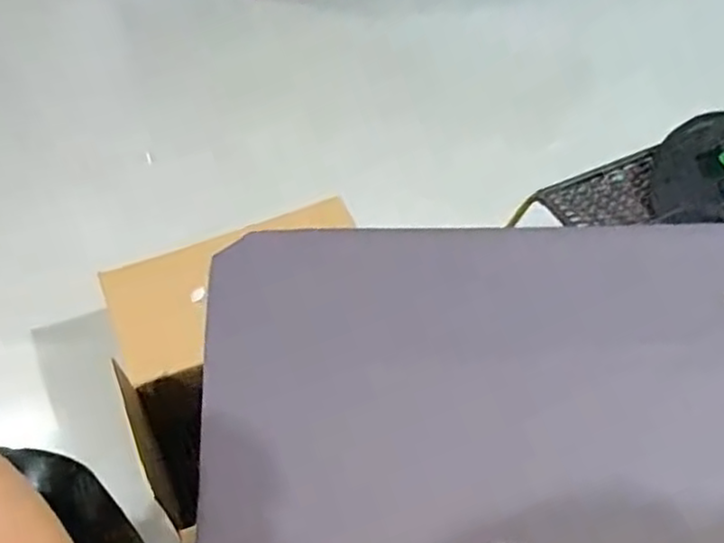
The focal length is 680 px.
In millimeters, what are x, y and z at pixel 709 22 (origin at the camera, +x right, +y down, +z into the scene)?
(978, -702, 1981)

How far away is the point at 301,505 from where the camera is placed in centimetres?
46.2

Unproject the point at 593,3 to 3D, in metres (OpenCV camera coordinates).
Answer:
(0.650, -0.754, 1.965)

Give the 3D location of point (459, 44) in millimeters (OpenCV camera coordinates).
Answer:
(290, -677, 2073)

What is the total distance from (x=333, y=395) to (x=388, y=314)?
0.07 metres

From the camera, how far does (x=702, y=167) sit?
0.88 meters

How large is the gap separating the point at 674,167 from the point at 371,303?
59.8 centimetres

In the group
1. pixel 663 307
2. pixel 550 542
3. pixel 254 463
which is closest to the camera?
pixel 550 542

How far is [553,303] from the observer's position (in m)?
0.47

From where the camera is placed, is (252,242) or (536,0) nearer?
(252,242)

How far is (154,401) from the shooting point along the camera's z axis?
0.84 metres

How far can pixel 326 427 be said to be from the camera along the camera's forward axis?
0.47 m

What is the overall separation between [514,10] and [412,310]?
179.9 centimetres

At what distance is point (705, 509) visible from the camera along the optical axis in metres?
0.43

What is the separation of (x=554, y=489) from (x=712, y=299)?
208mm

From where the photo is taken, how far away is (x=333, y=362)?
0.46m

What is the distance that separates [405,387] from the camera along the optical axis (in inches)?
18.39

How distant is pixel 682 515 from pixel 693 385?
9.4 centimetres

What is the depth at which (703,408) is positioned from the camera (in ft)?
1.55

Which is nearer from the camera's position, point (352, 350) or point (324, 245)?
point (352, 350)

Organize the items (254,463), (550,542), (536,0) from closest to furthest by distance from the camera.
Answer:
(550,542) < (254,463) < (536,0)

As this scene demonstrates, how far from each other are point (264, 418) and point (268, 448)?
2.1cm
